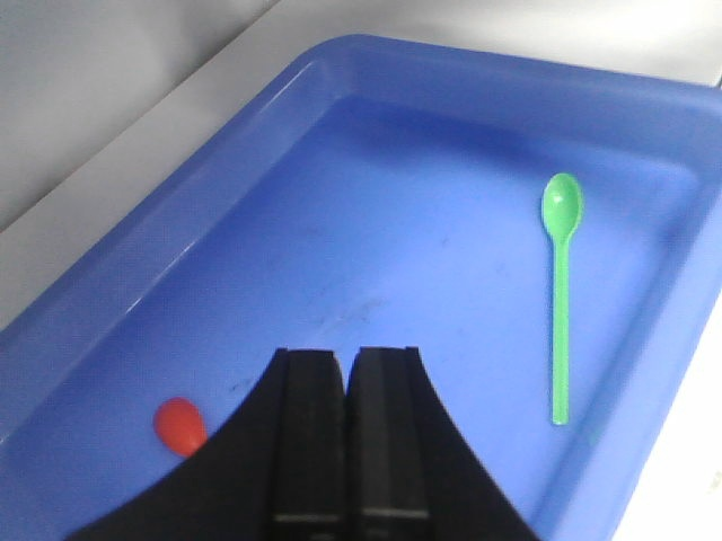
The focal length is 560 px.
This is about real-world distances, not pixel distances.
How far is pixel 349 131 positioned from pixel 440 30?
11.5 centimetres

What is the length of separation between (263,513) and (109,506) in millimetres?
201

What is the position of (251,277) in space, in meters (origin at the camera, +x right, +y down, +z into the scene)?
(-0.051, 0.017, 0.288)

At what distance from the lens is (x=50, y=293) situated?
11.03 inches

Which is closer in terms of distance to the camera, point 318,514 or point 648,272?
point 318,514

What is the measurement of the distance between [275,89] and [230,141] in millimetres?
47

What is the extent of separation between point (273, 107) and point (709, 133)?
22.7 cm

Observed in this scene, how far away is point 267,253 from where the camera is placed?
297mm

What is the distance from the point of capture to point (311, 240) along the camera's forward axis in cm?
29.3

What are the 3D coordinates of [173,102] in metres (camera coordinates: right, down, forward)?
(-0.138, -0.113, 0.440)

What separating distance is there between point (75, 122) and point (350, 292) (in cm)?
27.1

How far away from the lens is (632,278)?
0.750 feet

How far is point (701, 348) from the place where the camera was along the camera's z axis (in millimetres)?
204

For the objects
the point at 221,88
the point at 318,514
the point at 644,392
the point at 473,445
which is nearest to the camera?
the point at 318,514

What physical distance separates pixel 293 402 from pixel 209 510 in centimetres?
3.0

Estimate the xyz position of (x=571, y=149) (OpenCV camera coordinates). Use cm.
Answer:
(11.2, -4.8, 28.2)

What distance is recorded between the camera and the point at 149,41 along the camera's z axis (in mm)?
430

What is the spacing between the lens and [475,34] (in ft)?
1.240

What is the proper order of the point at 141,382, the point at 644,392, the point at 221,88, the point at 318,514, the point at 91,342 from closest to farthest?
the point at 318,514 → the point at 644,392 → the point at 141,382 → the point at 91,342 → the point at 221,88

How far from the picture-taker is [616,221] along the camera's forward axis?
0.248 metres

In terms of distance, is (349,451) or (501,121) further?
(501,121)

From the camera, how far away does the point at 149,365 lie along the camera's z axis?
270 mm

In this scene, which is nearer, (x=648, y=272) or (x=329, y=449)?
(x=329, y=449)
